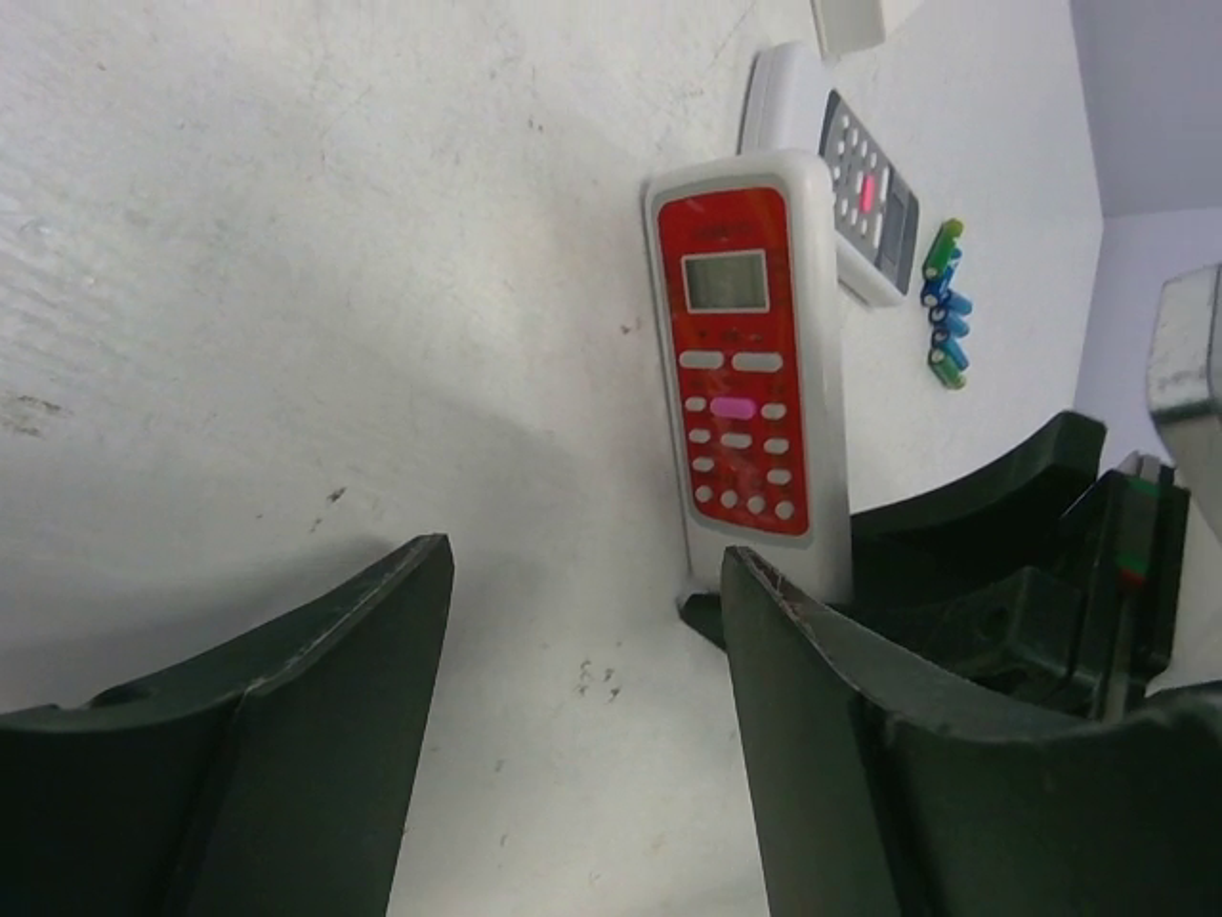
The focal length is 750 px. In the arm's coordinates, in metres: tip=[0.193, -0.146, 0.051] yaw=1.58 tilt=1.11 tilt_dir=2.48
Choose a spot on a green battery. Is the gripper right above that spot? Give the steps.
Green battery: pixel (940, 256)
Where the gripper would land: (454, 528)
Gap right in the picture ≈ 0.314 m
Gap up in the picture ≈ 0.102 m
Picture right, in the arm's axes = (cos(yaw), sin(yaw)) = (cos(1.58), sin(1.58)) = (-0.009, 1.000)
Picture up, in the arm's axes = (-sin(yaw), cos(yaw)) = (-1.000, -0.009)
Move = gap right * picture right + gap up * picture up = 0.314 * (-0.009, 1.000) + 0.102 * (-1.000, -0.009) = (-0.105, 0.313) m
New position = tip + move = (0.193, -0.146) + (-0.105, 0.313) = (0.088, 0.167) m
Length of the move = sqrt((-0.105)^2 + 0.313^2) = 0.330 m
Lined up (within 0.02 m)? 0.330 >= 0.02, so no
